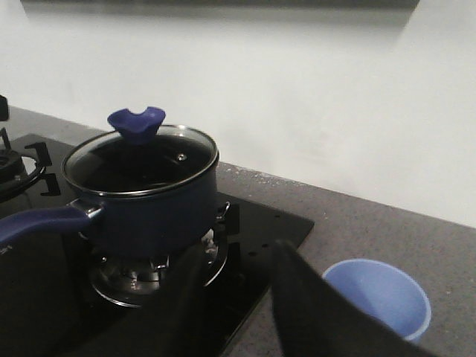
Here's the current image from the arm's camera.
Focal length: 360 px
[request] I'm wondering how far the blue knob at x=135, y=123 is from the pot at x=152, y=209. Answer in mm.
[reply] The pot at x=152, y=209 and the blue knob at x=135, y=123 are 102 millimetres apart.
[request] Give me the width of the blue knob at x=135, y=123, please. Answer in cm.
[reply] A gripper closing on the blue knob at x=135, y=123 needs an opening of about 4.9 centimetres.
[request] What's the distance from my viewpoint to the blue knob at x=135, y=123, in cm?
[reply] The distance from the camera to the blue knob at x=135, y=123 is 39.4 centimetres.
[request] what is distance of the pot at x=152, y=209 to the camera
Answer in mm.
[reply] The depth of the pot at x=152, y=209 is 352 millimetres.
